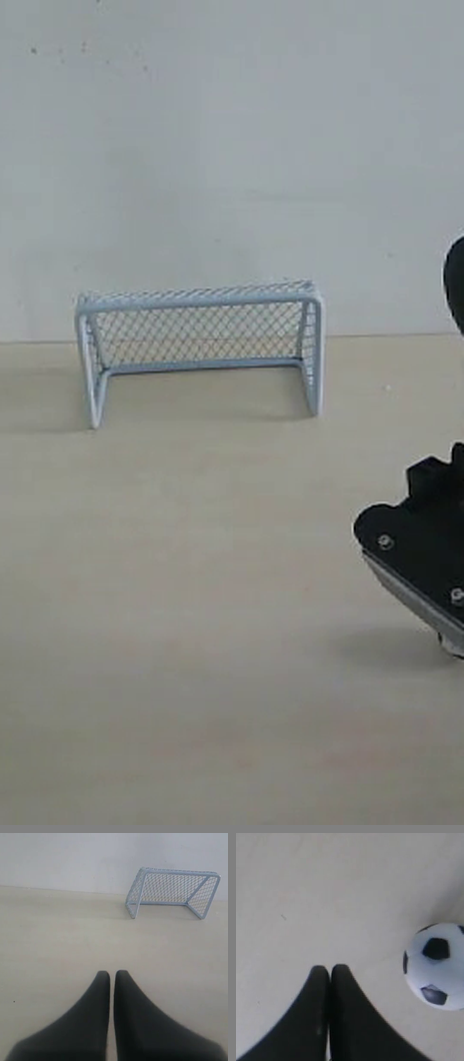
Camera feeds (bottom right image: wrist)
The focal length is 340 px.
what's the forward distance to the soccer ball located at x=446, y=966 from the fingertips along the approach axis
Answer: about 0.9 cm
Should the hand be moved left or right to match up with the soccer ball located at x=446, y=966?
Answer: right
